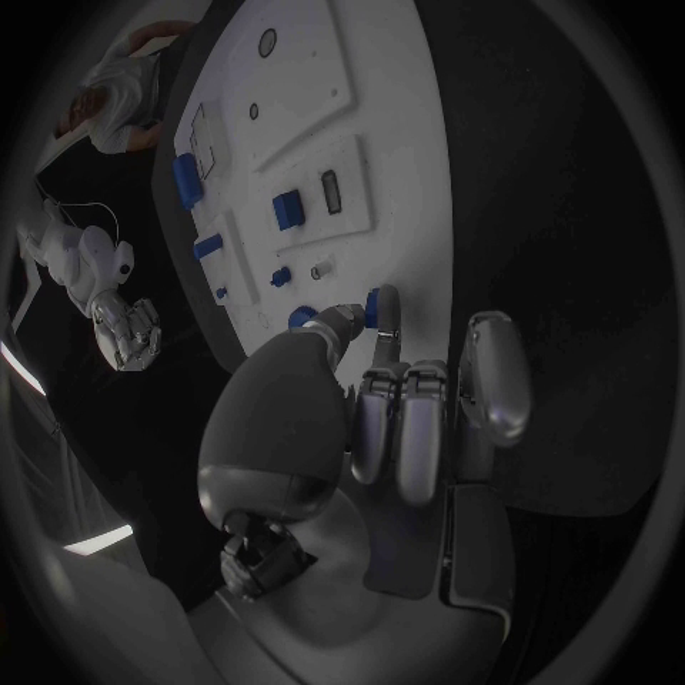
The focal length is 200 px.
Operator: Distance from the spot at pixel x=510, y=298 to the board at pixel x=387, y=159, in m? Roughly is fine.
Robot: Around 0.11 metres.
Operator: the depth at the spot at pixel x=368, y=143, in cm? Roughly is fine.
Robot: Around 10 centimetres.
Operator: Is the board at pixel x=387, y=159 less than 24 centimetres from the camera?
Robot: Yes.
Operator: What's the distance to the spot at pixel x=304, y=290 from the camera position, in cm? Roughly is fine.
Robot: Around 20 centimetres.
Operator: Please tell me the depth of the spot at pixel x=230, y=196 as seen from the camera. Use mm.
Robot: Around 180 millimetres.
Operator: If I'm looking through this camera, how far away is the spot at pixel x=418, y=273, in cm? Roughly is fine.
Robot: Around 13 centimetres.
